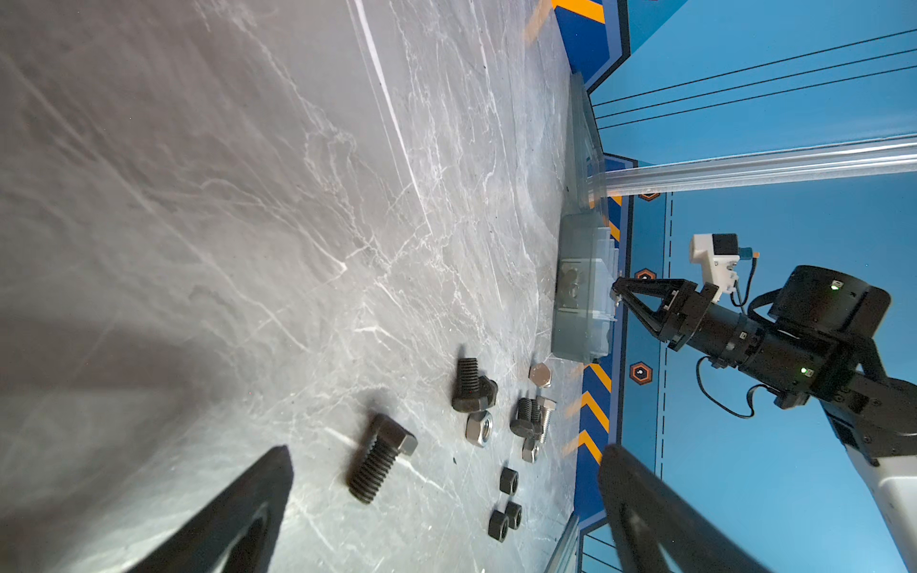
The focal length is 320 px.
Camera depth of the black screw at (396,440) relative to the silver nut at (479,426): closer.
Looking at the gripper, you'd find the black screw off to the left in this shot.
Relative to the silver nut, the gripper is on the left.
